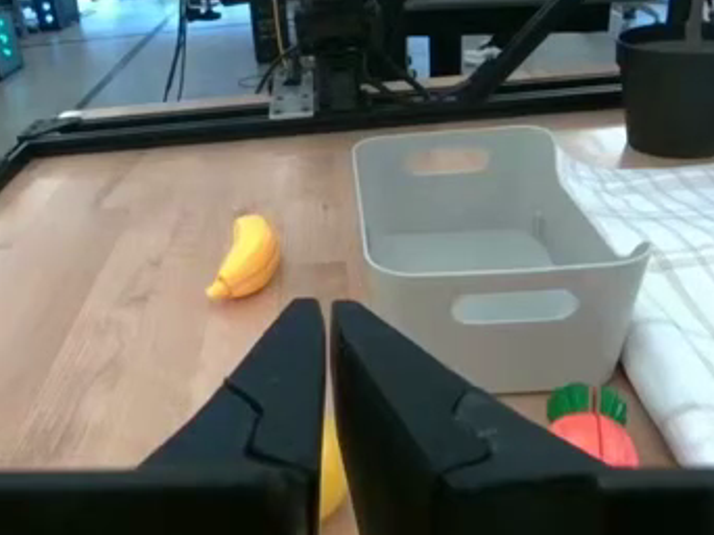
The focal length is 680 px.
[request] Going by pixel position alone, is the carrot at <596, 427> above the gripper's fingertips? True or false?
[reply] false
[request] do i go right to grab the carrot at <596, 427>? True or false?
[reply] true
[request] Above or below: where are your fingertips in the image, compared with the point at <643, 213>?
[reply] below
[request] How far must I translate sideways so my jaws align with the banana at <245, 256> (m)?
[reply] left by 0.027 meters
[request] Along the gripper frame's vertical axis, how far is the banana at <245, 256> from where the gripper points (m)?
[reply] down by 0.127 meters
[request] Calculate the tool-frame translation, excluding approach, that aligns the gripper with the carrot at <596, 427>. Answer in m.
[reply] right by 0.125 meters, down by 0.121 meters
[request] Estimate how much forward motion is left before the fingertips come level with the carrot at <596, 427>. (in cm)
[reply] 13.6 centimeters
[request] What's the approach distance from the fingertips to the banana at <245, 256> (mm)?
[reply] 332 millimeters
